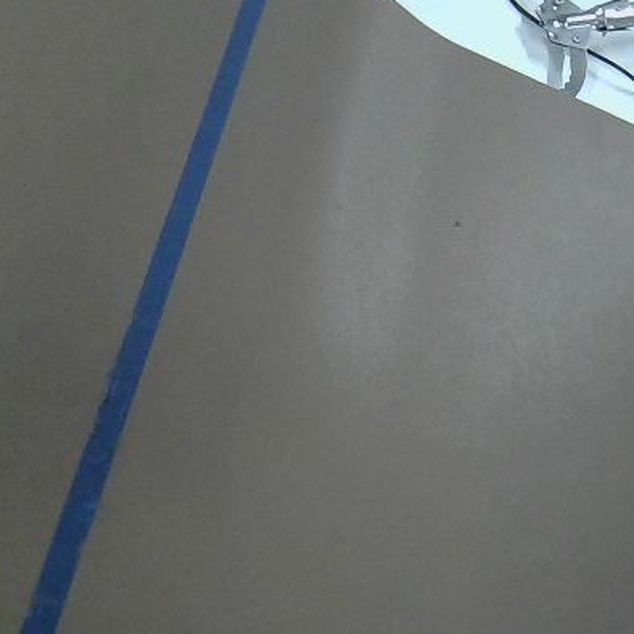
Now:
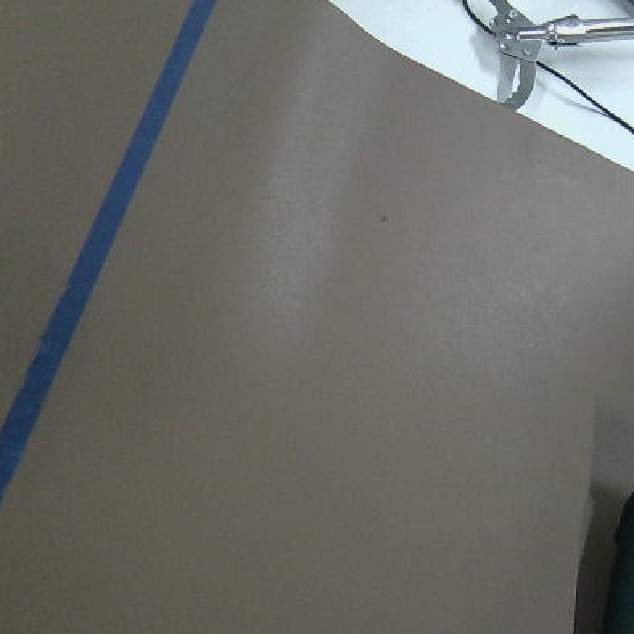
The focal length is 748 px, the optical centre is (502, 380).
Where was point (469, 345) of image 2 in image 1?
[555, 355]
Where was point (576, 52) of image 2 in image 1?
[625, 37]
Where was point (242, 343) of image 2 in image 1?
[320, 368]
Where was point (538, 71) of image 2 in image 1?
[588, 59]
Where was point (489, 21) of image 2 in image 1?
[535, 9]
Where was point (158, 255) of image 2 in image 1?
[226, 277]
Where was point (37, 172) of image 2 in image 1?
[93, 195]
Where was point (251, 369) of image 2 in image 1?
[332, 396]
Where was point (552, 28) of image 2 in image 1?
[601, 12]
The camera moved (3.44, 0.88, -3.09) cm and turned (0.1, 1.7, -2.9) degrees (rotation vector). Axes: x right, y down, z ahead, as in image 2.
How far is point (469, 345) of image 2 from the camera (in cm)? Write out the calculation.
Same point in image 1: (555, 355)
Lens distortion: small
Without the rotation = (555, 355) rotated by (-0.1, -1.7, 2.9) degrees = (534, 358)
Shift in x = 534 − 469 = 65 px
Pixels from centre = 534 − 502 = 32 px
Depth = (focal length × move right − pixels from centre × move ahead) / shift = (748 × 3.44 − 32 × (-3.09)) / 65 = (2573.12 − (-98.88)) / 65 = 2672 / 65 = 41.1 cm
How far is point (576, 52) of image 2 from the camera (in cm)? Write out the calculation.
Same point in image 1: (625, 37)
Lens distortion: small
Without the rotation = (625, 37) rotated by (-0.1, -1.7, 2.9) degrees = (619, 46)
Shift in x = 619 − 576 = 43 px
Pixels from centre = 619 − 502 = 117 px
Depth = (focal length × move right − pixels from centre × move ahead) / shift = (748 × 3.44 − 117 × (-3.09)) / 43 = (2573.12 − (-361.53)) / 43 = 2934.65 / 43 = 68.2 cm
